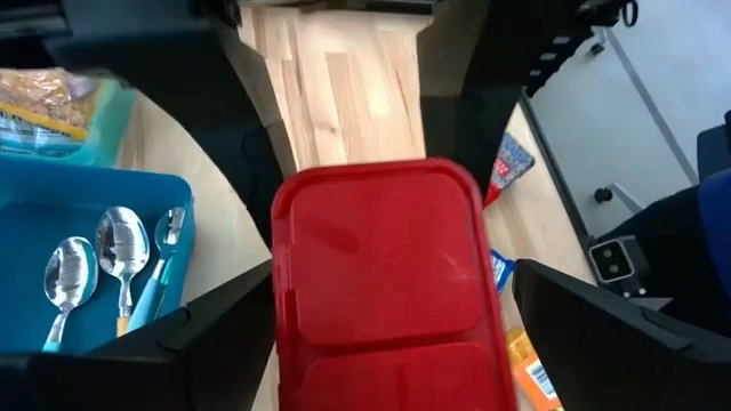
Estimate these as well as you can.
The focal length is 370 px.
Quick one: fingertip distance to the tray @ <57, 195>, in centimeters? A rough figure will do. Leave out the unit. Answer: 36
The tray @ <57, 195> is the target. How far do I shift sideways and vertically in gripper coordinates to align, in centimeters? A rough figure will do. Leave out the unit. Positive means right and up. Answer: -29, -4
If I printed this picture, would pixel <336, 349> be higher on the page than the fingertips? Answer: no
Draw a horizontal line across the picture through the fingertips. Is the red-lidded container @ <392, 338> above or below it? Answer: below
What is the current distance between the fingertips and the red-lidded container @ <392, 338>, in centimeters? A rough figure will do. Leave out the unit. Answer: 4
